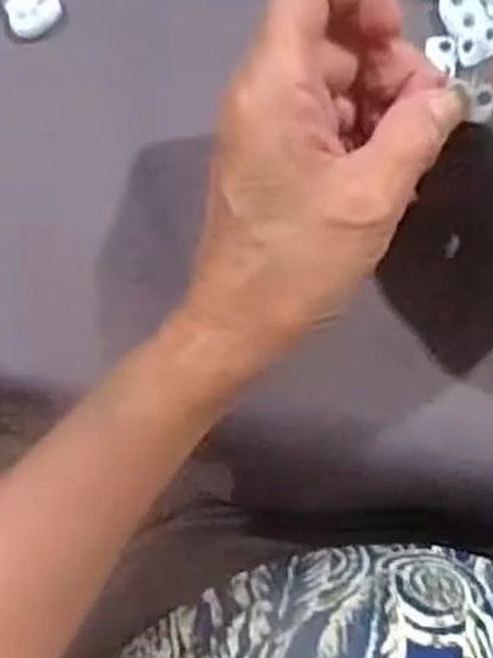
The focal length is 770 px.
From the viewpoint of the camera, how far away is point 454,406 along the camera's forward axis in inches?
11.74

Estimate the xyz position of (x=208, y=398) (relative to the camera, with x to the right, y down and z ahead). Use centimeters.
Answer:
(-1.2, 2.3, 25.4)

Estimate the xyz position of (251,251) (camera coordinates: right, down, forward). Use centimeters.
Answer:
(0.2, -2.3, 24.1)

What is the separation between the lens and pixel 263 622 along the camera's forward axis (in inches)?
12.52

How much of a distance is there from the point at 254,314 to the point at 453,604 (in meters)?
0.151

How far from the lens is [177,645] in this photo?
337mm

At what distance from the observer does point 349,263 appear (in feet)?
0.804

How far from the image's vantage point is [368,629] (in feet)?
0.968

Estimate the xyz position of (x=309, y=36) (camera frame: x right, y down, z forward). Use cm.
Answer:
(2.0, -8.9, 25.3)

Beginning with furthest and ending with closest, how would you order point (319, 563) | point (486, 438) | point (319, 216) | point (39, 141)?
1. point (39, 141)
2. point (319, 563)
3. point (486, 438)
4. point (319, 216)

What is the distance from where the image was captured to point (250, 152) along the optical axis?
24.2 centimetres

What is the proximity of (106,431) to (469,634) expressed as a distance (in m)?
0.161

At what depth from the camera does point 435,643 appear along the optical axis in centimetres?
28.5

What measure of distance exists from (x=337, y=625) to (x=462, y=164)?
0.627ft

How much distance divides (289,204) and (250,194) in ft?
0.041

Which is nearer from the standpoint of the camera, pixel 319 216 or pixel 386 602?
pixel 319 216

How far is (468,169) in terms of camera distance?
12.50 inches

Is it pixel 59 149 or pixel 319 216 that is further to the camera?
pixel 59 149

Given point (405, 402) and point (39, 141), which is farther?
point (39, 141)

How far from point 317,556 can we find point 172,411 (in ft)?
0.479

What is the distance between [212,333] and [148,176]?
10.8 centimetres

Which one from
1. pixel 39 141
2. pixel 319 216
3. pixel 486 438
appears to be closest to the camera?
pixel 319 216

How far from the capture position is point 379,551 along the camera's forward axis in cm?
35.3
